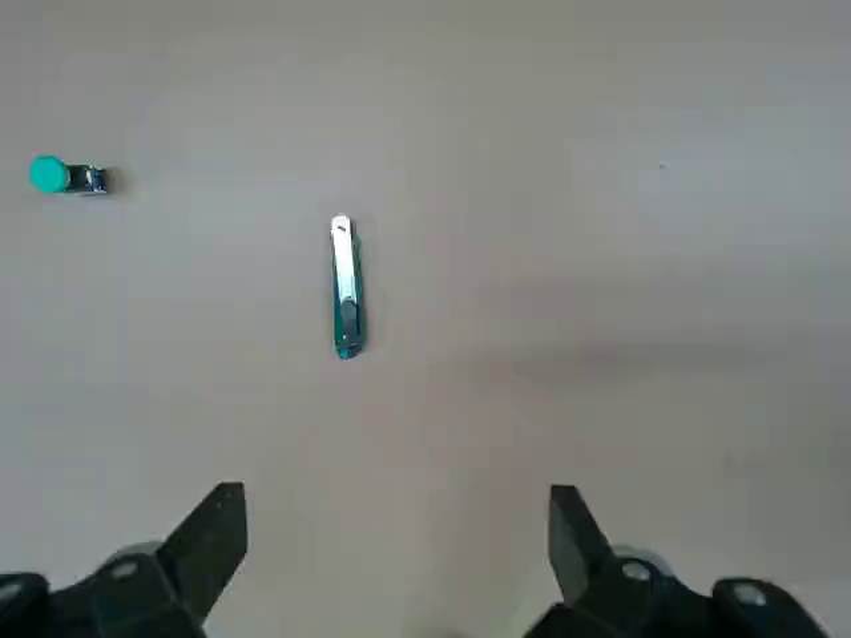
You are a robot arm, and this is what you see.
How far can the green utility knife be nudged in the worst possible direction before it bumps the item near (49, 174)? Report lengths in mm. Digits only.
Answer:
270
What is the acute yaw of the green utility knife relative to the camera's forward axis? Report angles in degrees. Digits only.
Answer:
2
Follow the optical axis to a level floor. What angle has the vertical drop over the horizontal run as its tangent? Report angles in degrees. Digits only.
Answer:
82
